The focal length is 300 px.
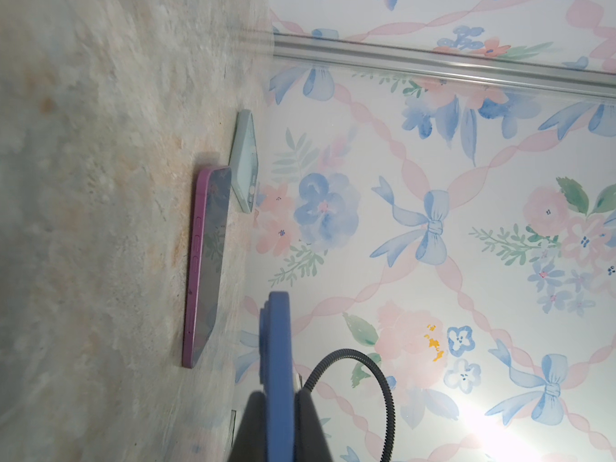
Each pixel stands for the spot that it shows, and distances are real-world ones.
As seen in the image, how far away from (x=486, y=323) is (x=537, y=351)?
117 millimetres

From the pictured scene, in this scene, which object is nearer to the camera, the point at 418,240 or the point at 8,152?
the point at 8,152

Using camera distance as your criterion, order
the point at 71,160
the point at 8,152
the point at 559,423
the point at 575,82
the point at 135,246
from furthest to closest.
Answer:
1. the point at 559,423
2. the point at 575,82
3. the point at 135,246
4. the point at 71,160
5. the point at 8,152

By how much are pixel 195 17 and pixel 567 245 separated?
77.9 cm

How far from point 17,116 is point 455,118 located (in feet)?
2.30

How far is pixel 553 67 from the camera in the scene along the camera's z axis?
613 millimetres

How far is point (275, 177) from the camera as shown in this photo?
63.1 cm

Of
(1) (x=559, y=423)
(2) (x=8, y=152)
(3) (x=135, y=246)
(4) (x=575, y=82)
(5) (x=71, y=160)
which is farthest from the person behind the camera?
(1) (x=559, y=423)

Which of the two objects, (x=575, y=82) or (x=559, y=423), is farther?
(x=559, y=423)

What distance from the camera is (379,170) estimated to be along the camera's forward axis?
0.64 meters

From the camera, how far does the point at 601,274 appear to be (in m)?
0.68

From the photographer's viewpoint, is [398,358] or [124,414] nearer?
[124,414]

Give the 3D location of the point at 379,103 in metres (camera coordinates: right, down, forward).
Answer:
(0.139, -0.238, 0.631)

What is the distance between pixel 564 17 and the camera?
482 millimetres

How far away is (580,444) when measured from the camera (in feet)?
2.28

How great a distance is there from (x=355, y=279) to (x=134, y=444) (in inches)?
21.06

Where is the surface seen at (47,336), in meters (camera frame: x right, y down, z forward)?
(-0.079, 0.030, 0.084)

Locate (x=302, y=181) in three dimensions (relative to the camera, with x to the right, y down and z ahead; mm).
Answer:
(-16, -95, 634)

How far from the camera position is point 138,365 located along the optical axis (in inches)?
5.84

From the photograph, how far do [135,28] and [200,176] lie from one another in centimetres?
9.3

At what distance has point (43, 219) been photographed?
77 millimetres

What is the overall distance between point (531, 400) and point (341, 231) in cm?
51.6

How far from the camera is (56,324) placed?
0.285ft
